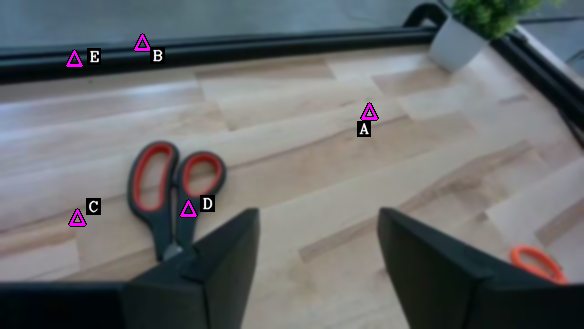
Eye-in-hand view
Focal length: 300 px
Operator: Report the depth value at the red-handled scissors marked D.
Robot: Roughly 23.2 cm
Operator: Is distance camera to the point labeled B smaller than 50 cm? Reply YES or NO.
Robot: YES
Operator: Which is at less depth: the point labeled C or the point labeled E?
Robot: The point labeled C
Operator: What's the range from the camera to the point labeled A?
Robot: Roughly 37.1 cm
